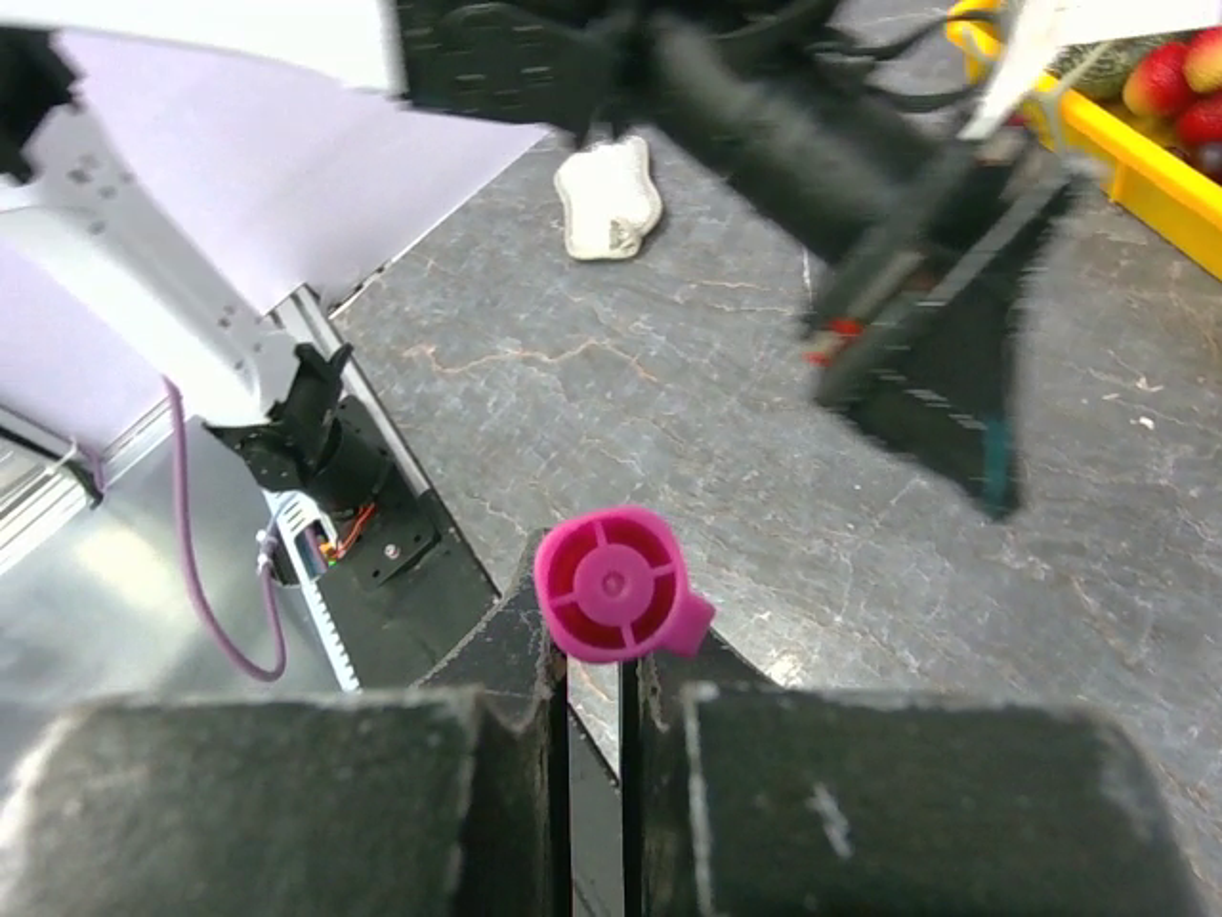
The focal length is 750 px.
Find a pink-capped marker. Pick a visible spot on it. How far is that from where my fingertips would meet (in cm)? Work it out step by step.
Where the fingertips would meet: pixel (596, 551), depth ~ 14.9 cm
Pink-capped marker: pixel (617, 600), depth ~ 8.9 cm
Ahead = object depth - fingertip depth = 8.9 - 14.9 = -6.0 cm
Right of the fingertips ~ 0.3 cm
Down from the fingertips ~ -0.1 cm
Total distance = sqrt(ahead**2 + right**2 + down**2) = sqrt((-6.0)**2 + 0.3**2 + (-0.1)**2) = 6.0 cm
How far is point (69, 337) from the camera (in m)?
0.710
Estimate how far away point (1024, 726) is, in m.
0.034
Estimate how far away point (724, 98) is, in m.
0.248
